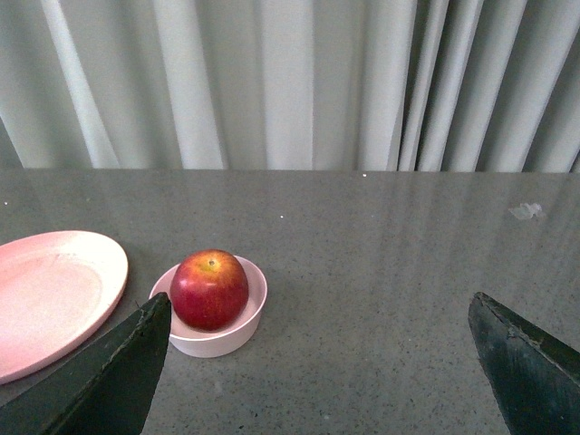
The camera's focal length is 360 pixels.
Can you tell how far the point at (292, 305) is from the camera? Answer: approximately 41.7 cm
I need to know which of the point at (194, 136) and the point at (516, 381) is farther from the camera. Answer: the point at (194, 136)
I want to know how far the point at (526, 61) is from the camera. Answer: approximately 58.7 cm
